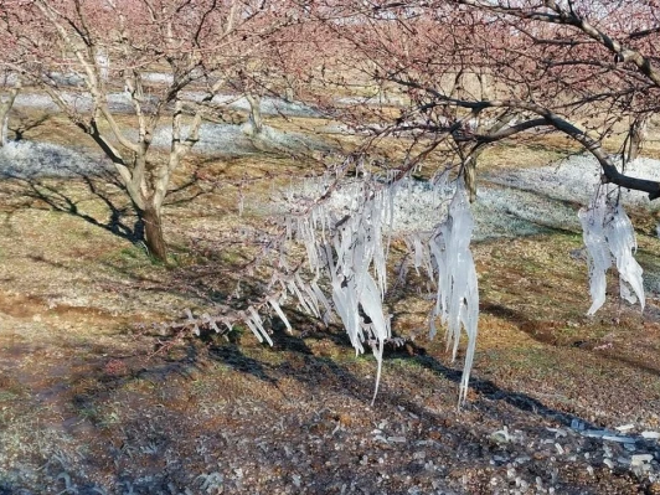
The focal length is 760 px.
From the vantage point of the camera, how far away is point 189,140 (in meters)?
11.4

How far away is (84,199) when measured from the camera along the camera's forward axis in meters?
15.2

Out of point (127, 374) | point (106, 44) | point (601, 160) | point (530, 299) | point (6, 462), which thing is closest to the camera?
point (601, 160)

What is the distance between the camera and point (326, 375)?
8.56 metres

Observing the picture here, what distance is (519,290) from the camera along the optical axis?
39.7 feet

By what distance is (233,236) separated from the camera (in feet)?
43.4

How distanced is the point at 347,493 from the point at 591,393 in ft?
11.4

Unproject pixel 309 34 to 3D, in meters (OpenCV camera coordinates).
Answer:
(-0.32, -3.32, 11.81)

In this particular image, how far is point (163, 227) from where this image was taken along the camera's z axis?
13.9 m

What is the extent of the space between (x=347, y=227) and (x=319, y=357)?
4269 millimetres

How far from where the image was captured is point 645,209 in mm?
18697

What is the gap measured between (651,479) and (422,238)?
9.04 ft

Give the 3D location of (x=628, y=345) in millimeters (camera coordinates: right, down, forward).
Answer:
(3963, 1303, 9888)

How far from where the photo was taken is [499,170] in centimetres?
2115

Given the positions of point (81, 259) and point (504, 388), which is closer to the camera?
point (504, 388)

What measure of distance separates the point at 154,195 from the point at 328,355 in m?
4.10

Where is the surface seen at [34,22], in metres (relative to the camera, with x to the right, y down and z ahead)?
(-4.22, -3.20, 11.00)

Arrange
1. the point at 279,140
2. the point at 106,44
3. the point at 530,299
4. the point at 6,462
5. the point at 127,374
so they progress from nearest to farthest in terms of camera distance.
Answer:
the point at 6,462 → the point at 127,374 → the point at 106,44 → the point at 530,299 → the point at 279,140

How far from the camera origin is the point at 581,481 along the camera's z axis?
6.12 metres

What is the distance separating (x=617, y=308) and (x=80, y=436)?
791 cm

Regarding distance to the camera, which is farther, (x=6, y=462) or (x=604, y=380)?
(x=604, y=380)

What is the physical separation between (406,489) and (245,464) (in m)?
1.40
